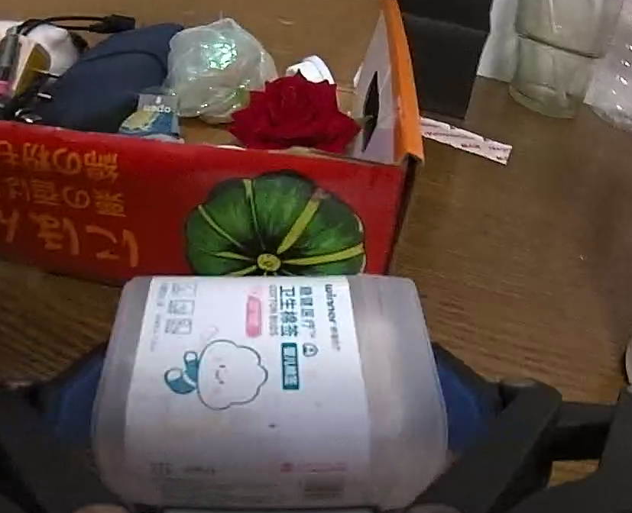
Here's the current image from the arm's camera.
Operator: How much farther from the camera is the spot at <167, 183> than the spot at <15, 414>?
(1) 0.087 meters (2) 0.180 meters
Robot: (1) 0.087 meters
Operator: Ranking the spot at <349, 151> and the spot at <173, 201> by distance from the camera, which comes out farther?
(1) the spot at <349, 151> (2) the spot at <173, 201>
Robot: (1) the spot at <349, 151>
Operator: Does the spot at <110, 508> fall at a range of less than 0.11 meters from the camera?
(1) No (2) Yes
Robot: (2) Yes
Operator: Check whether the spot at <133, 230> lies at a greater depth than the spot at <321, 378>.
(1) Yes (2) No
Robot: (1) Yes
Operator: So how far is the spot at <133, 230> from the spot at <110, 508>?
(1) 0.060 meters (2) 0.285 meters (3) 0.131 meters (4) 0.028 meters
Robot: (3) 0.131 meters
